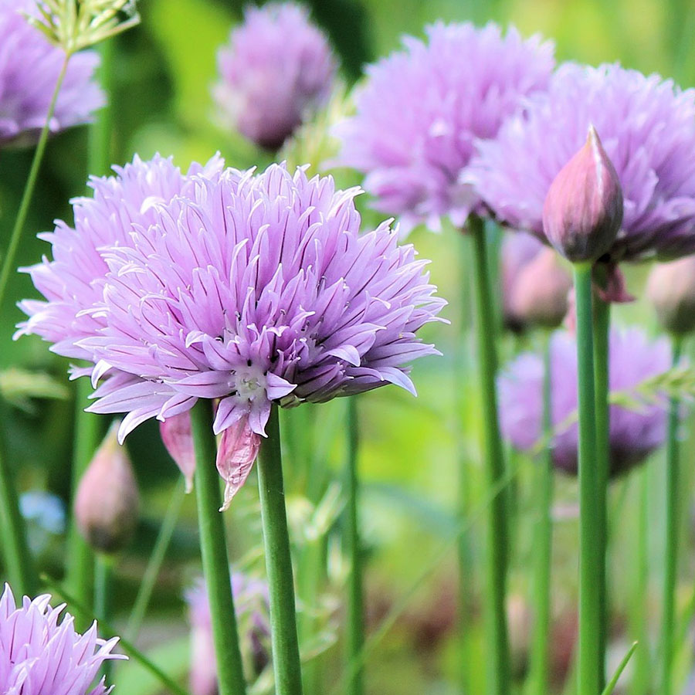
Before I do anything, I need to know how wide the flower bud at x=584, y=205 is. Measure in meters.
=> That'd be about 0.009 meters.
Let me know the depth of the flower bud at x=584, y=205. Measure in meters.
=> Close to 0.182 meters.
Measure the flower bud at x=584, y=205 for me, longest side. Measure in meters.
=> close to 0.016 meters
